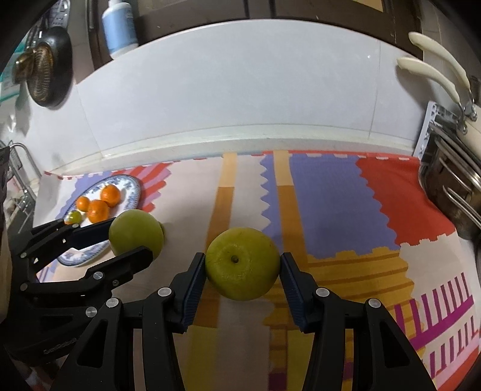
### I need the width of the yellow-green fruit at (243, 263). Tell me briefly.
The yellow-green fruit at (243, 263) measures 4.6 cm across.

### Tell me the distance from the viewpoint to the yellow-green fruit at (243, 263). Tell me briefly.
The distance between the lens and the yellow-green fruit at (243, 263) is 10.2 cm.

